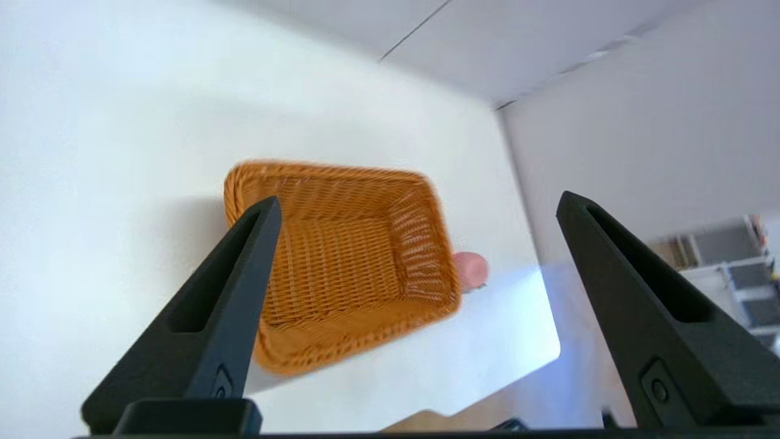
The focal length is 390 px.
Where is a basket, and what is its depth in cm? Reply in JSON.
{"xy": [364, 281], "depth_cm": 52.0}
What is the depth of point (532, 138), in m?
0.902
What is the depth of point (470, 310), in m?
0.675
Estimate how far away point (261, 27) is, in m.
0.521
